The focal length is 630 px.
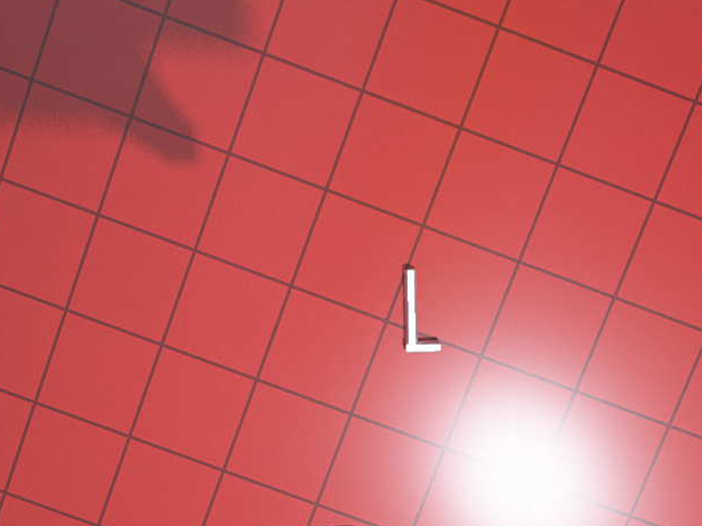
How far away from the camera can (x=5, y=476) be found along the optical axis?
26.1 cm

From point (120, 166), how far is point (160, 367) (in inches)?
3.25

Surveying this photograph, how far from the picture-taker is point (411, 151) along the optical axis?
9.75 inches

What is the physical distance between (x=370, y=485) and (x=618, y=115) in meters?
0.18

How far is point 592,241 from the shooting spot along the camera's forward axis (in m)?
0.25

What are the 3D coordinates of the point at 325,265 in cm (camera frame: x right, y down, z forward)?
(-1.0, 0.1, 25.2)

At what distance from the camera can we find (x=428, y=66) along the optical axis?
0.803ft

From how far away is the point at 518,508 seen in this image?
0.26 m

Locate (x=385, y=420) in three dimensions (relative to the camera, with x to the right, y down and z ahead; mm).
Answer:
(14, 64, 257)

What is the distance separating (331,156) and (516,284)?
9.0cm

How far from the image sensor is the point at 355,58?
245mm

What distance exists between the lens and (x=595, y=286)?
0.25 m

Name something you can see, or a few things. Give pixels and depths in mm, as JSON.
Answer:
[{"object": "hex key", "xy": [412, 317], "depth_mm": 249}]

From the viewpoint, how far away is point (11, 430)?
0.26m

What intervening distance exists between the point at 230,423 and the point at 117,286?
0.236ft
